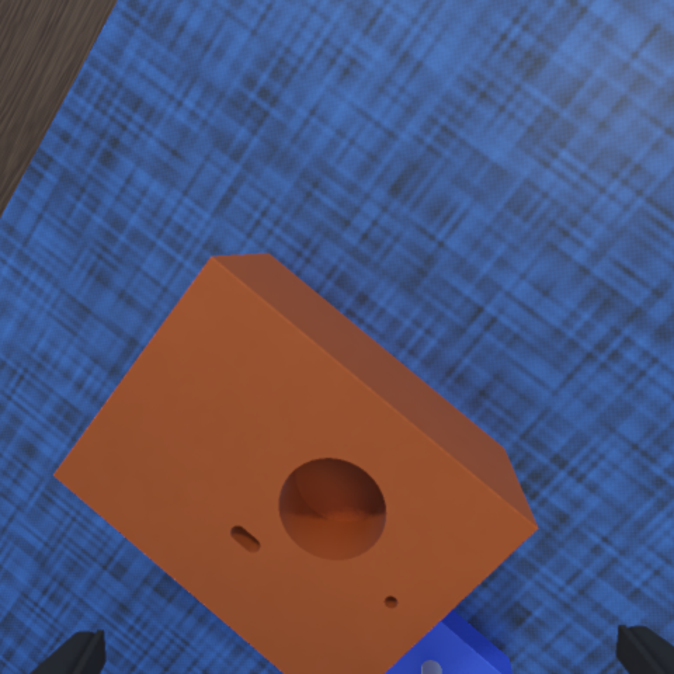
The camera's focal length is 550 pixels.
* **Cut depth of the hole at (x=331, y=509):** 0.025 m
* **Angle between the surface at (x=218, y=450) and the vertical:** 90 degrees
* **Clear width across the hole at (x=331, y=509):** 0.034 m
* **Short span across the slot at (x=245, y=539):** 0.005 m
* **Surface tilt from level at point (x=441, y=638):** 0 degrees
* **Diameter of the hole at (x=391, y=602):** 0.004 m
